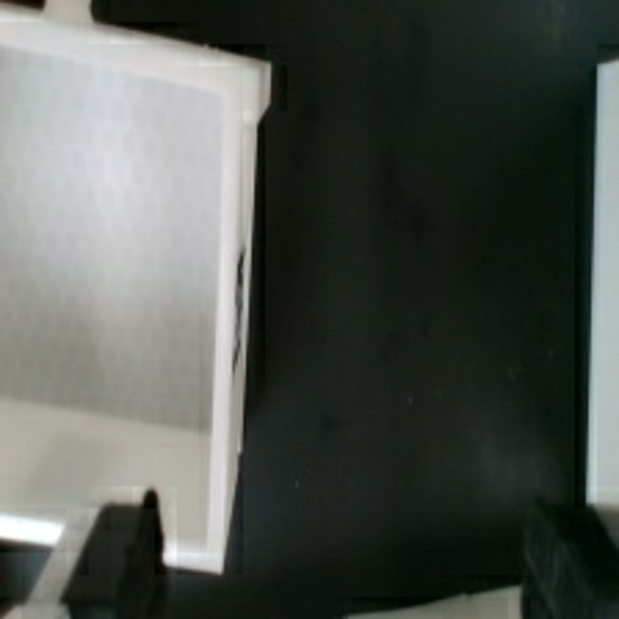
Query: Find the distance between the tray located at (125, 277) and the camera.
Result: 16 cm or so.
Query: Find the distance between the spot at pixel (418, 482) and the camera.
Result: 18 cm or so.
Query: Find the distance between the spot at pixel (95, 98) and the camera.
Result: 15 cm or so.
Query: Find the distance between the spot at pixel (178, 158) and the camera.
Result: 15 cm or so.
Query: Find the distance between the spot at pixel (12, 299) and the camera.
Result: 16 cm or so.
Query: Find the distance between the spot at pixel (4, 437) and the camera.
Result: 15 cm or so.
